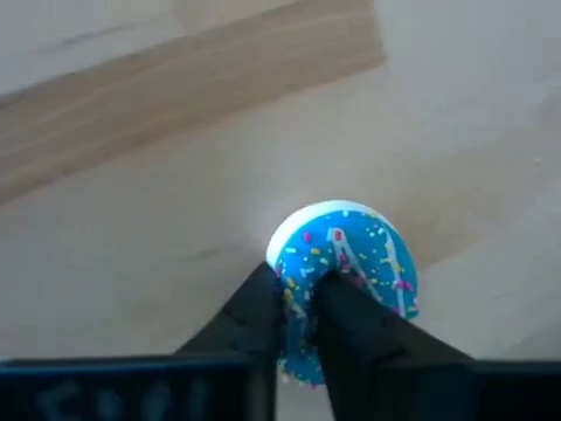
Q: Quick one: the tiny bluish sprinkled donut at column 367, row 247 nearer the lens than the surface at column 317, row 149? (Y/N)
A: Y
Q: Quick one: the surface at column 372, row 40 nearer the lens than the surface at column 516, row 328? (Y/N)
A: Y
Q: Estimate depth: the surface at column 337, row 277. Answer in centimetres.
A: In camera coordinates, the surface at column 337, row 277 has a depth of 9.6 cm.
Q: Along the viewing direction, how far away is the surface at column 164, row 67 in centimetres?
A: The camera sees the surface at column 164, row 67 at a depth of 10.7 cm.
